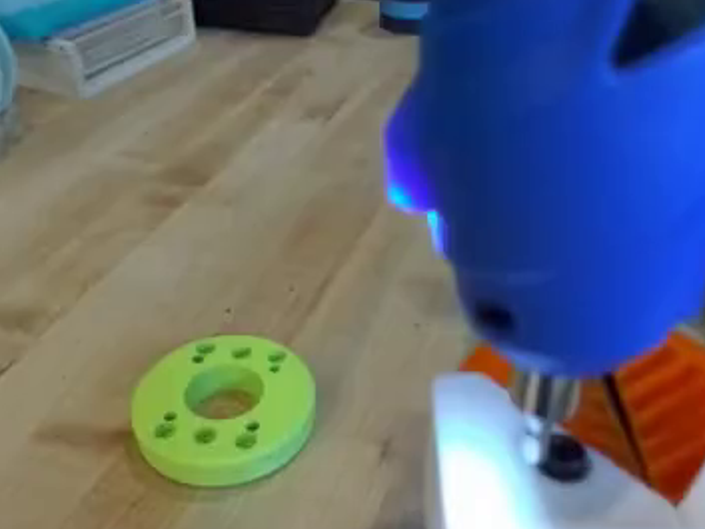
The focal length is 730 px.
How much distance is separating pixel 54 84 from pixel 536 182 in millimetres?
705

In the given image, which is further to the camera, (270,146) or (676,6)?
(270,146)

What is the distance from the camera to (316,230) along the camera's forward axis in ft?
1.702

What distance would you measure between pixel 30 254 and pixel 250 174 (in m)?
0.171

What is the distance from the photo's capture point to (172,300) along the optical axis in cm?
45.4

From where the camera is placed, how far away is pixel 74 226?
520mm

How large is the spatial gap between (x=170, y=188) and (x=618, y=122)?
0.518 meters

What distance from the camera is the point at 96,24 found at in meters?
0.706

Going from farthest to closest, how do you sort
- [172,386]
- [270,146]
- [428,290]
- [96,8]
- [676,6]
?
1. [96,8]
2. [270,146]
3. [428,290]
4. [172,386]
5. [676,6]

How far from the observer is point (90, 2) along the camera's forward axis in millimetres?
706

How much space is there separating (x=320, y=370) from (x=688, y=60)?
0.344 meters

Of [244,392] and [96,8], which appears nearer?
[244,392]

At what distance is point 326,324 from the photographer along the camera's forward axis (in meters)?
0.435

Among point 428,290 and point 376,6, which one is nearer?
point 428,290

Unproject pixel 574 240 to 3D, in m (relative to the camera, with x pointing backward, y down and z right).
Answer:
(-0.082, -0.003, 0.026)

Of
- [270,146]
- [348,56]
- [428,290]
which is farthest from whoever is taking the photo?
[348,56]

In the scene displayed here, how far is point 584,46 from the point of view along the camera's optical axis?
73 mm

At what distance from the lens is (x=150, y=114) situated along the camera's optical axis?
0.671m

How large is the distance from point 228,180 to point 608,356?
50.5cm

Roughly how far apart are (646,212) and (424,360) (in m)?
0.335

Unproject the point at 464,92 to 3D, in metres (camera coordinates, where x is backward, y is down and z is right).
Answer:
(-0.081, -0.019, 0.013)

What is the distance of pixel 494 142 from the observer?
0.265 feet

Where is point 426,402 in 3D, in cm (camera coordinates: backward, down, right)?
(-38.3, 7.3, 4.0)
